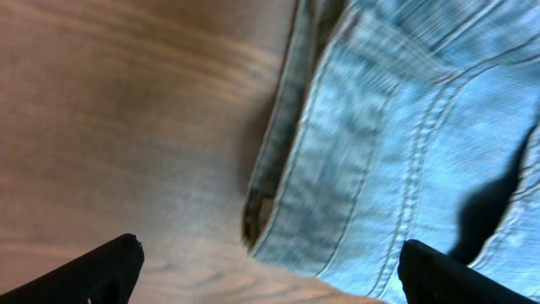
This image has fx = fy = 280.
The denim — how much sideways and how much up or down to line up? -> Just 6.4 cm right and 0.9 cm up.
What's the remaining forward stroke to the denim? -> Approx. 4.9 cm.
